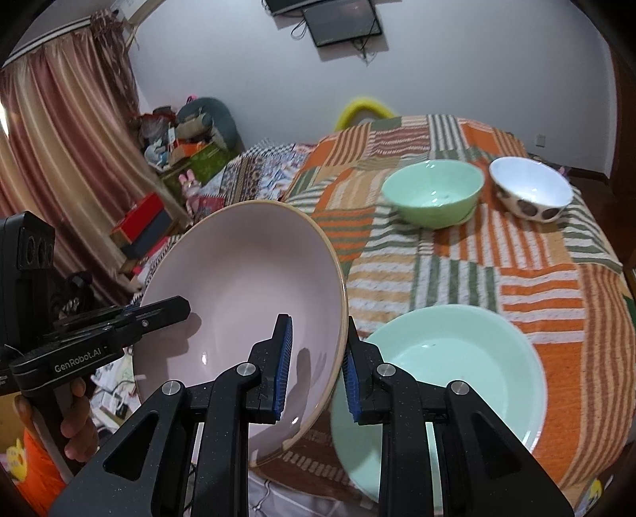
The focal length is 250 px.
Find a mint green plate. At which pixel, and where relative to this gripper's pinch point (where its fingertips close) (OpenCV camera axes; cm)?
[437,374], offset (11.0, 6.0, 5.0)

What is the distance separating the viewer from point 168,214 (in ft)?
3.34

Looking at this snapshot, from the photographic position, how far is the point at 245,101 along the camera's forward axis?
137.3 cm

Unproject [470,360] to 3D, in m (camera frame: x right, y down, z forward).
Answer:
(0.141, 0.085, 0.173)

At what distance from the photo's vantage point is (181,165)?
133.3 centimetres

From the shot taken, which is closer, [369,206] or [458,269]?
[458,269]

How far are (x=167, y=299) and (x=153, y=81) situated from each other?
223.6 cm

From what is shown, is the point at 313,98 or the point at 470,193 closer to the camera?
the point at 470,193

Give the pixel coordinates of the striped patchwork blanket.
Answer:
(536, 271)

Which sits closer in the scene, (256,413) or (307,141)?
(256,413)

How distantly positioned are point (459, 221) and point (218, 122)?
5.466 feet

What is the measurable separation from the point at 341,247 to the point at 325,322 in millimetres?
237

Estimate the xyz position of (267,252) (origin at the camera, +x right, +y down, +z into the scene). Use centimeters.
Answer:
(-2.8, -0.8, 15.7)

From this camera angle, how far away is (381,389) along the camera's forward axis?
72 mm

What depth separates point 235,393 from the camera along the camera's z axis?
65 mm

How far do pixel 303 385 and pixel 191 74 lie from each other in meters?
2.03

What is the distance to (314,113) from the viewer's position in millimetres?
1367

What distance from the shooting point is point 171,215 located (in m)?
1.04

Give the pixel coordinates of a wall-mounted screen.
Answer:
(338, 22)

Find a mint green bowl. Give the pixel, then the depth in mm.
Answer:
[433, 193], 321 mm

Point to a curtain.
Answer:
(67, 139)

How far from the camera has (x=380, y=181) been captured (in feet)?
1.35
